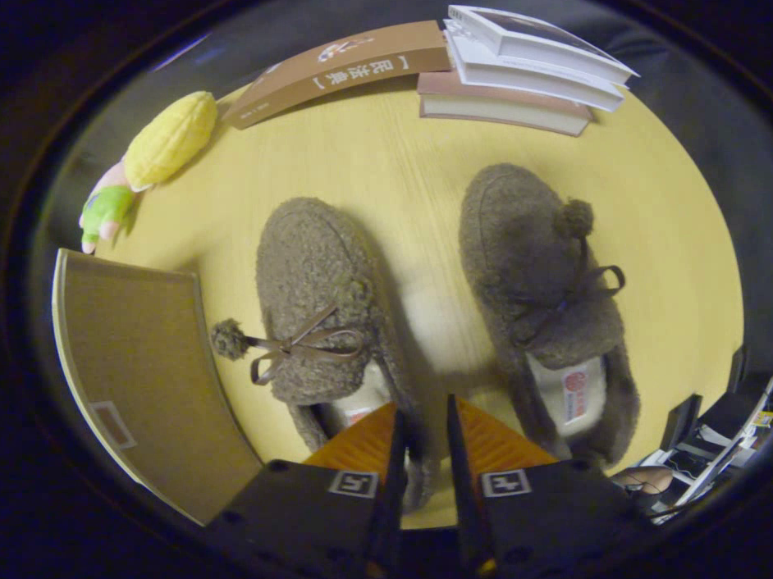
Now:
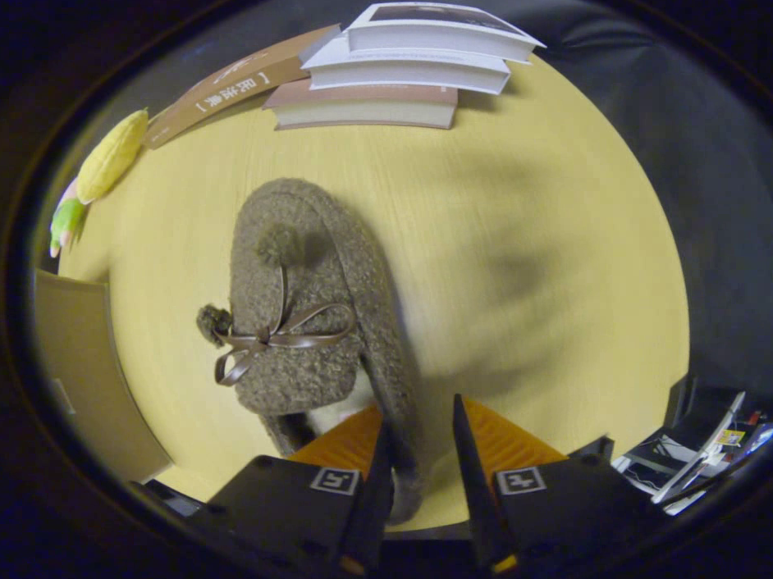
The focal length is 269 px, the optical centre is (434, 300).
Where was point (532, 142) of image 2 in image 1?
[629, 151]
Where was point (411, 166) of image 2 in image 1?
[560, 166]
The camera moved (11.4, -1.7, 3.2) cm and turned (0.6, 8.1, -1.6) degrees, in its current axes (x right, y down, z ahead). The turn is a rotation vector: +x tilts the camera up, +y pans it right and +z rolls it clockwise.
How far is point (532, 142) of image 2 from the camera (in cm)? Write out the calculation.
Match in image 1: (629, 151)
Lens distortion: too large to triangulate
Estimated depth ≈ 21.7 cm
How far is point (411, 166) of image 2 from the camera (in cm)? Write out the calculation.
Match in image 1: (560, 166)
Lens distortion: too large to triangulate
Estimated depth ≈ 19.3 cm
